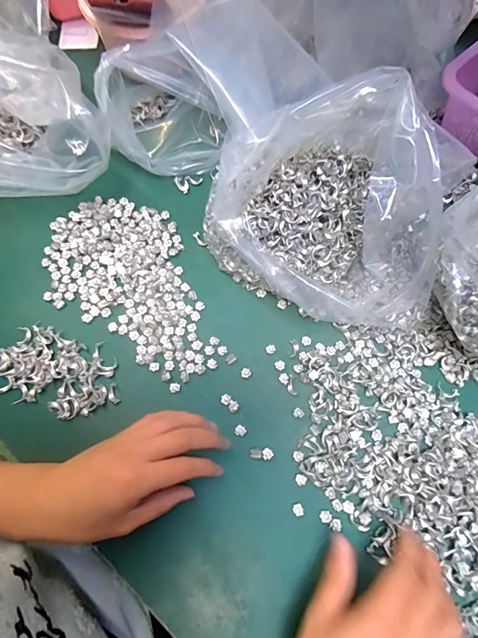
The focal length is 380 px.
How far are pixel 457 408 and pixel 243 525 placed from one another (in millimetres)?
222

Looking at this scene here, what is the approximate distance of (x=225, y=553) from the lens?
309 millimetres

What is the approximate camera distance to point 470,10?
40.5 cm

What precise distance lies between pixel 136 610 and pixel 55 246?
0.373m

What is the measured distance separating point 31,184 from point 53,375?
0.596 feet

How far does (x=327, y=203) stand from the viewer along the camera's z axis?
36.0cm

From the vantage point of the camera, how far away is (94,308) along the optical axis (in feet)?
1.251

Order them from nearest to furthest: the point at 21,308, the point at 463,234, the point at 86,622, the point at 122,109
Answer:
the point at 86,622 → the point at 463,234 → the point at 21,308 → the point at 122,109

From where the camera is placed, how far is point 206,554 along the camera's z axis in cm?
30.8

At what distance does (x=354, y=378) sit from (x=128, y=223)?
0.289 m

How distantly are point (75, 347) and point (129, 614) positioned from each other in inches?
10.16

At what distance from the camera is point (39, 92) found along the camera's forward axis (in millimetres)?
356

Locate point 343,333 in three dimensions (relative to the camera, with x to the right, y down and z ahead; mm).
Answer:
(105, 14, 382)

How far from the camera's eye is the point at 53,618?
10.11 inches

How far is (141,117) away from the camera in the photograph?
1.590 ft

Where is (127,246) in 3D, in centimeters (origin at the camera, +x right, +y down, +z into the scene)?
(-11.9, -7.7, 40.5)

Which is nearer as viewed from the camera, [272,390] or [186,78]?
[272,390]

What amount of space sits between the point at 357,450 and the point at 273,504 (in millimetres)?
86

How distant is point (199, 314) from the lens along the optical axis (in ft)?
1.266

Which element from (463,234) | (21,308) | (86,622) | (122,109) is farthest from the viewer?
(122,109)

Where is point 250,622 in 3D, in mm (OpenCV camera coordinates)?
(9, 232, 292)

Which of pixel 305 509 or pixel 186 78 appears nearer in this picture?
pixel 305 509

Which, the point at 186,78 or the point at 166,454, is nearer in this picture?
the point at 166,454
